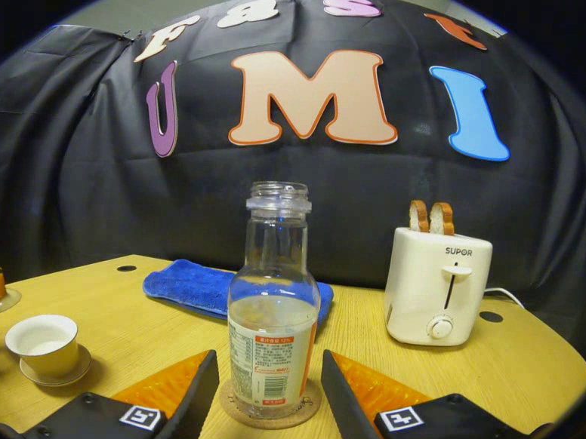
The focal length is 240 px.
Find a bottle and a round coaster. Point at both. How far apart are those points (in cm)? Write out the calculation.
Bottle: at (273, 293), depth ≈ 13.5 cm
Round coaster: at (291, 421), depth ≈ 15.3 cm
Difference in the image plane ≈ 13.2 cm
Depth difference = 15.3 − 13.5 = 1.8 cm
Straight-line distance = √(difference in the image plane² + depth difference²) = √(13.2² + 1.8²) = 13.3 cm
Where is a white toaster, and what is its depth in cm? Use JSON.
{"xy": [438, 262], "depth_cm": 23.9}
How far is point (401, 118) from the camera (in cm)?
38.6
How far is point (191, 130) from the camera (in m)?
0.563
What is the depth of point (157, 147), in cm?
60.9
